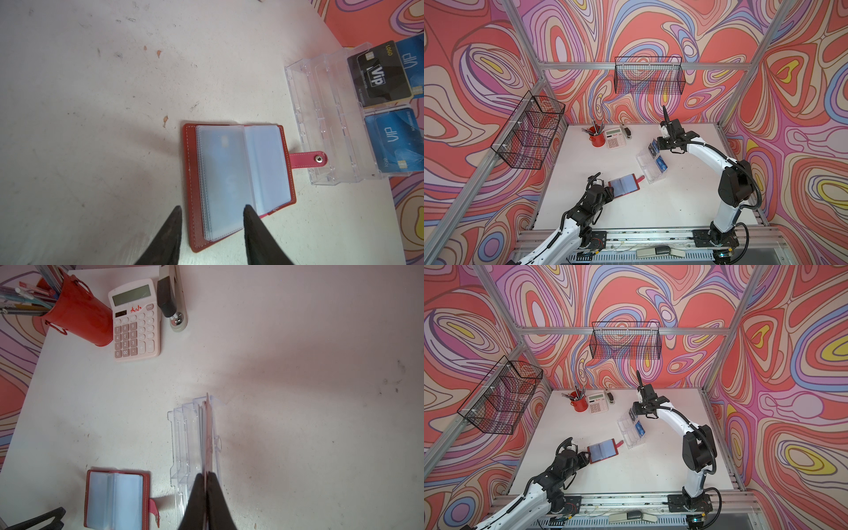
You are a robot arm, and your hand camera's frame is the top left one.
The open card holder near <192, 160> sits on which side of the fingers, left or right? Left.
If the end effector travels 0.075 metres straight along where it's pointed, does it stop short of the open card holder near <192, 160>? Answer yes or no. No.
